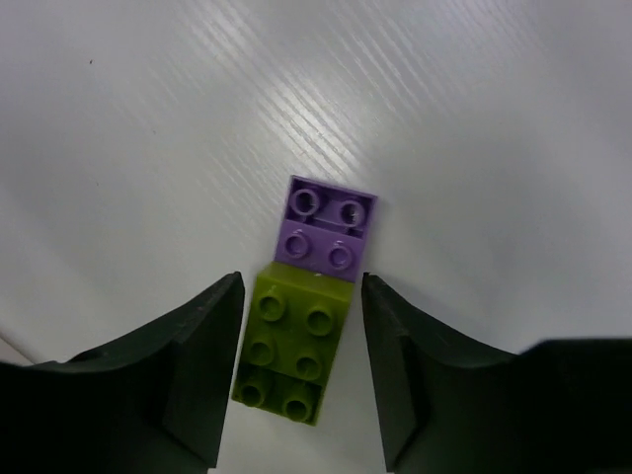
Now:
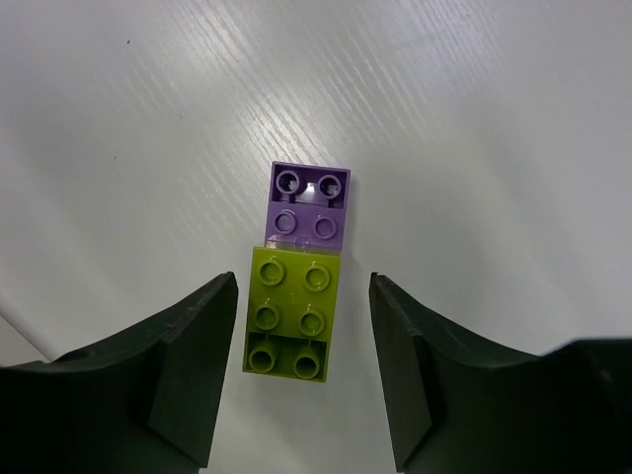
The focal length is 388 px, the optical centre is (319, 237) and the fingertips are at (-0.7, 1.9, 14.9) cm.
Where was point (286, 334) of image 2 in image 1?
[281, 371]
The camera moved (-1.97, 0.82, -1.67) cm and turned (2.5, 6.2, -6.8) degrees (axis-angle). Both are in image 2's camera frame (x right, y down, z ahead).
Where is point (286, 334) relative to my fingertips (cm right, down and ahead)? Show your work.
Same point in image 1: (281, 371)
Lens distortion: small
With the camera's turn undone = (281, 371) rotated by (-2.5, -6.2, 6.8) degrees = (220, 385)
Parallax in x = 220 - 286 = -66 px
Pixels from centre = 220 - 319 = -99 px
Depth = (focal length * move right - pixels from centre * move ahead) / parallax = (388 * (-1.97) - (-99) * (-1.67)) / (-66) = (-764.36 - 165.33) / (-66) = -929.69 / (-66) = 14.1 cm
Right of the camera = (x - centre x) * depth / focal length = (286 - 319) * 14.1 / 388 = -1.2 cm
Down from the camera = (y - centre y) * depth / focal length = (334 - 237) * 14.1 / 388 = 3.5 cm
Offset = (right, down, depth) - fingertips = (-1.2, 3.5, 14.1) - (-0.7, 1.9, 14.9) = (-0.5, 1.6, -0.8) cm
If I closed now, would that point be between the fingertips? yes
